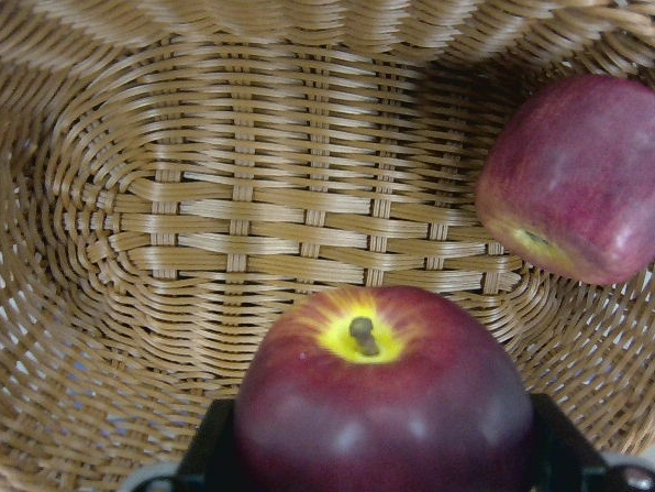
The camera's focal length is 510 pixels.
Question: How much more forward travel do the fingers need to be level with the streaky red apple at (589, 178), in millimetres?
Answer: 31

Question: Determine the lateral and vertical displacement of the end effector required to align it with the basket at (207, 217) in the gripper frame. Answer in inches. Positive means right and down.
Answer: -2.9, -2.2

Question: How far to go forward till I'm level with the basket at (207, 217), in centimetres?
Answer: 7.9

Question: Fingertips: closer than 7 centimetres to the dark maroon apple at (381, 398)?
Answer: Yes.

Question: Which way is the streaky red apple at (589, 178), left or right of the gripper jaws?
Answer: right

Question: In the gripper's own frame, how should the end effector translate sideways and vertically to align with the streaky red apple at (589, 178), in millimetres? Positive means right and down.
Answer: 77, -73

